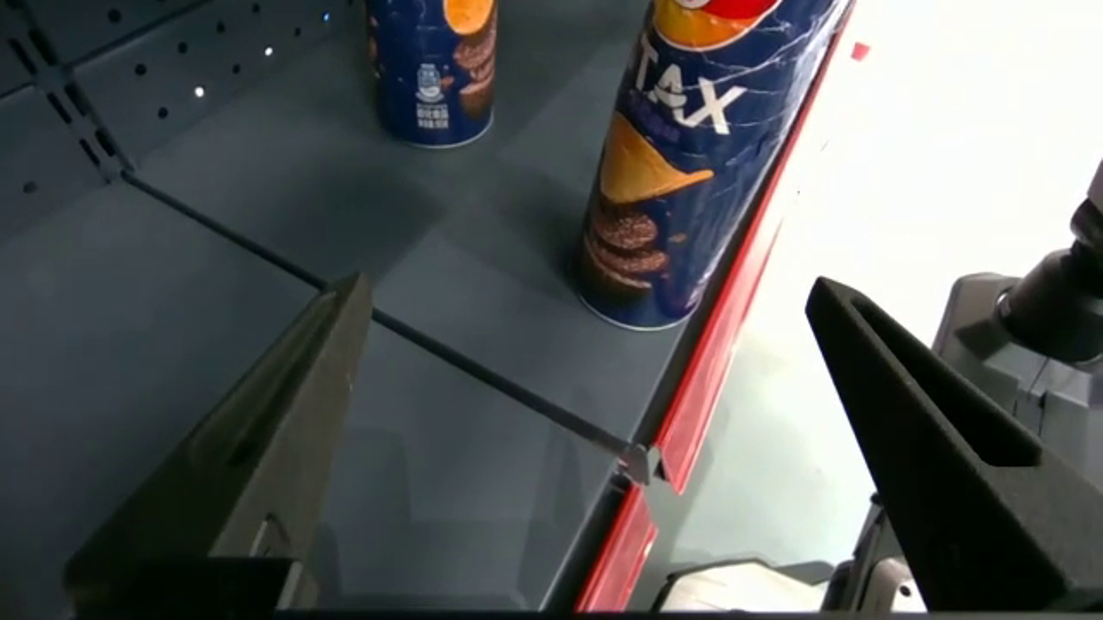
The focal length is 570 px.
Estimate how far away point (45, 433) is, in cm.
20.6
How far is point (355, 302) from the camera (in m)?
0.112
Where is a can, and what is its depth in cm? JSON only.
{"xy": [729, 52], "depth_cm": 15.3}
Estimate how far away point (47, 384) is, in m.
0.217
